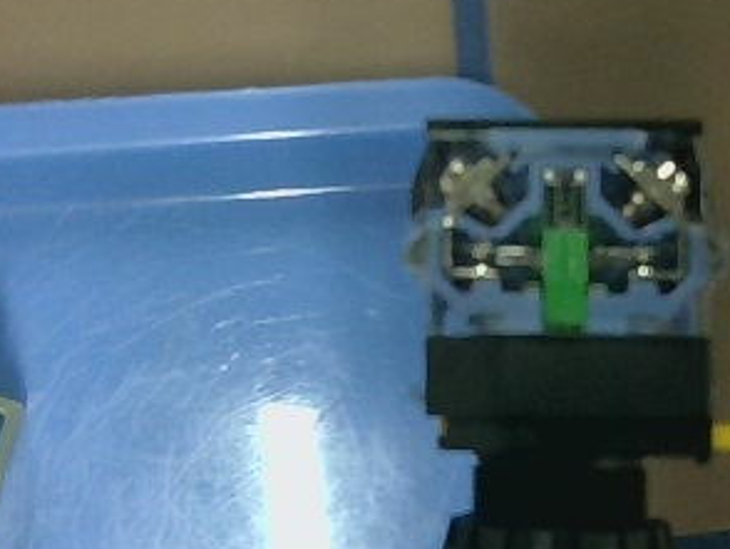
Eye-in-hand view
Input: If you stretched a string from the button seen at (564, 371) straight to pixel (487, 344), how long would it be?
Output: 1.1cm
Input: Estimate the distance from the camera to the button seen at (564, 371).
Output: 15.4cm
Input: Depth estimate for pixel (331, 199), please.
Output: 33.2cm
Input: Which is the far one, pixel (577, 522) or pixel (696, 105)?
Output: pixel (696, 105)
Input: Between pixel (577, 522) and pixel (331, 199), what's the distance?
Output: 19.7cm
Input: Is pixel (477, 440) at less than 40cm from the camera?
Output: yes
